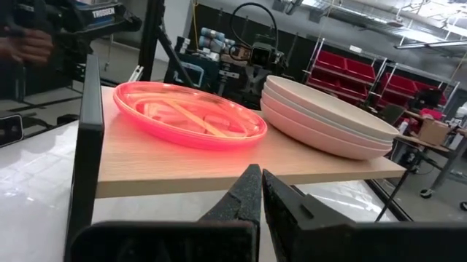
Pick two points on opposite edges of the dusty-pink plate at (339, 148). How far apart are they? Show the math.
Physical span ≈ 14.5 cm
Edge pixels: (264, 115), (374, 157)
Span in pixels = √((374 - 264)² + (157 - 115)²) = 118 px
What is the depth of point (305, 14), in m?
4.210
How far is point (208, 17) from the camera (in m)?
3.942
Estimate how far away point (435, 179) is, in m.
3.318
